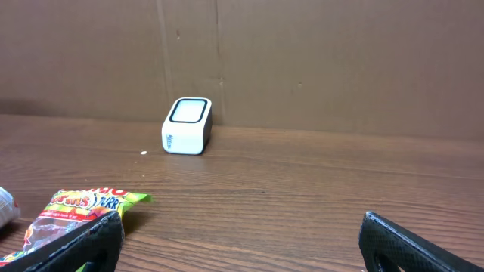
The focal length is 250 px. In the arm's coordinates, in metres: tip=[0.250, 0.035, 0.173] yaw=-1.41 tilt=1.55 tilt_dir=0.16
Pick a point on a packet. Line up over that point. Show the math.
Packet: at (78, 206)
Spot straight below the gripper: below the picture
Gap right in the picture: about -0.209 m
Gap up in the picture: about 0.168 m
Picture right, in the arm's axes = (cos(yaw), sin(yaw)) = (cos(-1.41), sin(-1.41)) = (0.160, -0.987)
Picture up, in the arm's axes = (-sin(yaw), cos(yaw)) = (0.987, 0.160)
Move = gap right * picture right + gap up * picture up = -0.209 * (0.160, -0.987) + 0.168 * (0.987, 0.160) = (0.132, 0.233) m
Target = tip + move = (0.250, 0.035) + (0.132, 0.233) = (0.382, 0.268) m
Length of the move = sqrt(0.132^2 + 0.233^2) = 0.268 m
Lined up to begin with (within 0.02 m)? 0.268 >= 0.02, so no
